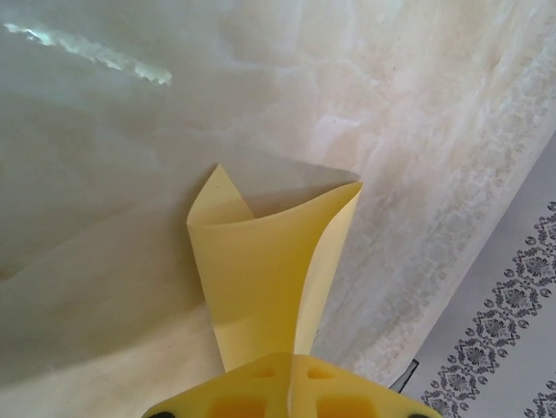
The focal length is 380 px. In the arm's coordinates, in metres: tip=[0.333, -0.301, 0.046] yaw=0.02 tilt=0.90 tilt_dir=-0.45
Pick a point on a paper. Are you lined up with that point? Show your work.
Paper: pixel (267, 269)
Spot straight below the gripper: (239, 327)
Gap right in the image ≈ 0.011 m
Gap up in the image ≈ 0.014 m
Image right, in the arm's axes = (cos(yaw), sin(yaw)) = (cos(0.02), sin(0.02)) = (1.000, 0.020)
Image up, in the arm's axes = (-sin(yaw), cos(yaw)) = (-0.020, 1.000)
Move = gap right × image right + gap up × image up = 0.011 × (1.000, 0.020) + 0.014 × (-0.020, 1.000) = (0.011, 0.014) m
Target = tip + move = (0.333, -0.301) + (0.011, 0.014) = (0.344, -0.287) m
Distance to move = √(0.011² + 0.014²) = 0.018 m
Lined up (within 0.02 m)? 0.018 < 0.02, so yes
